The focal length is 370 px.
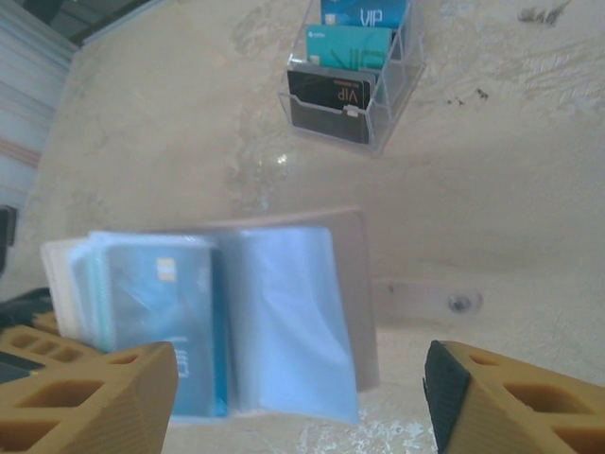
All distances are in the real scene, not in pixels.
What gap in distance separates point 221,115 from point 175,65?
16.3cm

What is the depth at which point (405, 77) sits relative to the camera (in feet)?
1.076

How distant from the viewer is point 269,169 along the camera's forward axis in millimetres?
388

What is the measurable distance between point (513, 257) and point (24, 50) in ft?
3.002

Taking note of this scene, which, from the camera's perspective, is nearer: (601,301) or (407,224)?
(601,301)

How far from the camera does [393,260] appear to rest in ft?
0.959

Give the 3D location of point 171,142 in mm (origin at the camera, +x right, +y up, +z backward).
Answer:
(-171, 109, -493)

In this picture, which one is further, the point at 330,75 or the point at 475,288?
the point at 330,75

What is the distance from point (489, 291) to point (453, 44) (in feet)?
0.707

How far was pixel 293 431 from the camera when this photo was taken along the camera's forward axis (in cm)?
29.1

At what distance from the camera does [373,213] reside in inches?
12.33

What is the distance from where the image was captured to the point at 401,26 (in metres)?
0.287

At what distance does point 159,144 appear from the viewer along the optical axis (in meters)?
0.507

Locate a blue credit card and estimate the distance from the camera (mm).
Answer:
(161, 322), 173 mm

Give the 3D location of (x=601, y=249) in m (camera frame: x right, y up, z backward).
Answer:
(0.186, -0.015, -0.228)

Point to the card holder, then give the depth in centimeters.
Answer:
(284, 322), 16.8 centimeters

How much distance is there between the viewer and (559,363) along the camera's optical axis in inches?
8.71

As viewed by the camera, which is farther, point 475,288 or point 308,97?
point 308,97

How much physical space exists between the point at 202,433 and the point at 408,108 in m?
0.343
